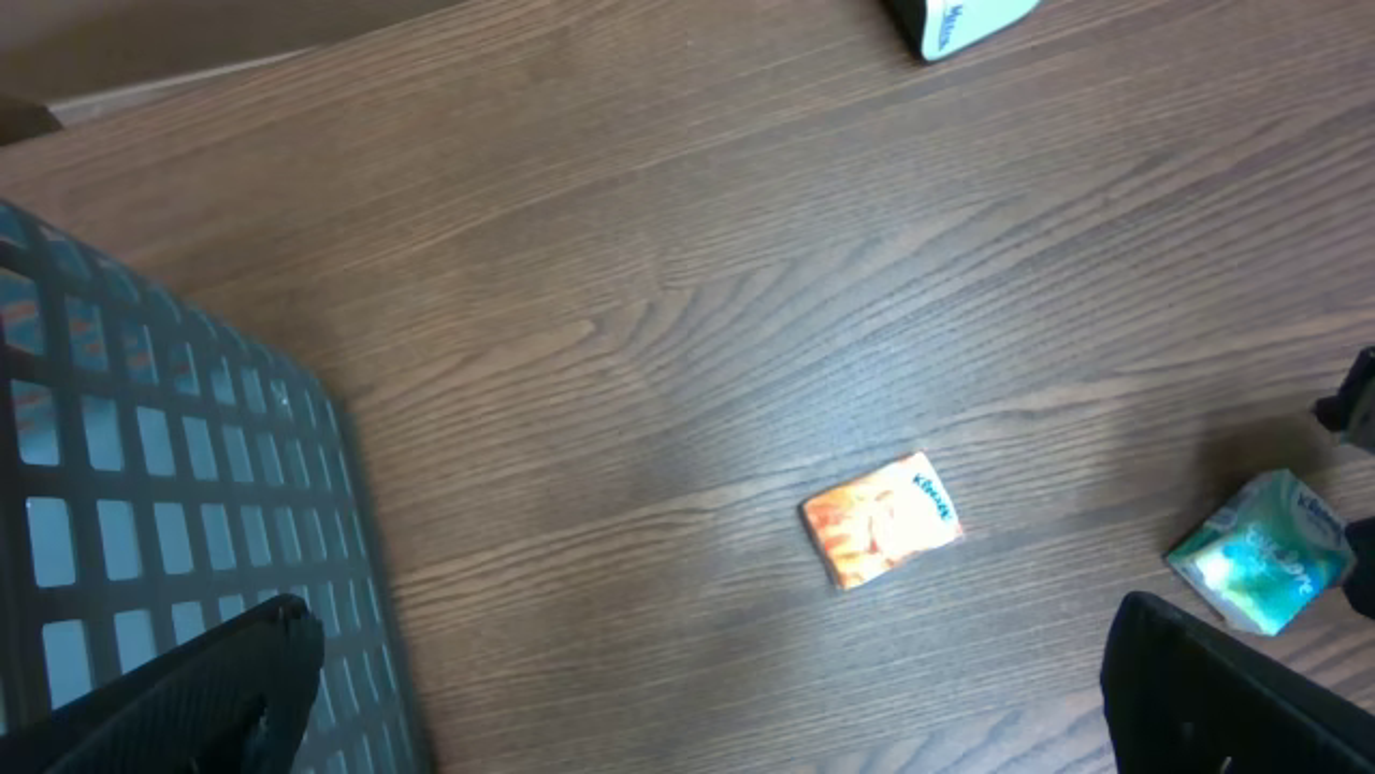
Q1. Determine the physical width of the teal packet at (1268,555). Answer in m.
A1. 0.073 meters

